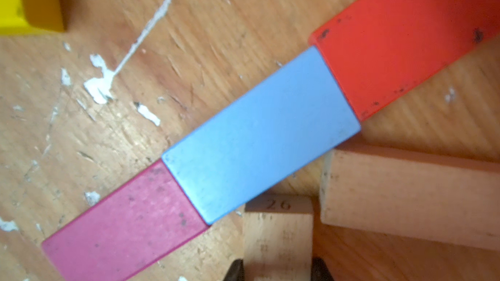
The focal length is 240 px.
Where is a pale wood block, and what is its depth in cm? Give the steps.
Pixel: (279, 234)
Opposite edges: (244, 275), (310, 276)
Span in the image = √((310 - 244)² + (276 - 275)²) = 66 px
Physical span ≈ 2.3 cm
Distance from the camera = focal length × physical span / span in the image = 240 × 2.3 / 66 = 8.4 cm
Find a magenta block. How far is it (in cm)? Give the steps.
Pixel: (121, 227)
Opposite edges: (100, 201), (146, 267)
Span in the image = √((146 - 100)² + (267 - 201)²) = 80 px
Physical span ≈ 2.8 cm
Distance from the camera = focal length × physical span / span in the image = 240 × 2.8 / 80 = 8.4 cm
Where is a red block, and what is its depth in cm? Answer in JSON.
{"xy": [427, 16], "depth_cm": 7.0}
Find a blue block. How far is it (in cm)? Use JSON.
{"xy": [260, 133], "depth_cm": 7.8}
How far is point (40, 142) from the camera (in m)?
0.102
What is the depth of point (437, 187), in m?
0.079
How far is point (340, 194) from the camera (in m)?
0.081
